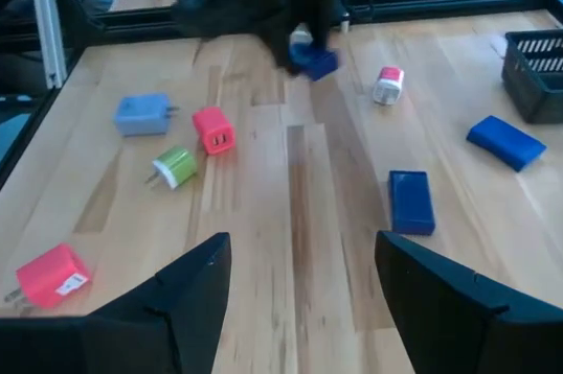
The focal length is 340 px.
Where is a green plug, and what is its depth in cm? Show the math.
Pixel: (175, 165)
Edge pixels: (160, 155), (180, 184)
Size in pixels = sqrt((180 - 160)^2 + (184 - 155)^2) = 35 px
Physical size ≈ 3.4 cm
Distance from the camera = focal length * physical size / size in pixels = 340 * 3.4 / 35 = 33.0 cm
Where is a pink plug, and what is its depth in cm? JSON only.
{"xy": [212, 131], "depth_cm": 35.6}
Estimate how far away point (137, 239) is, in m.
0.317
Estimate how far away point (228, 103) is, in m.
0.431
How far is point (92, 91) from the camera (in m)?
0.469
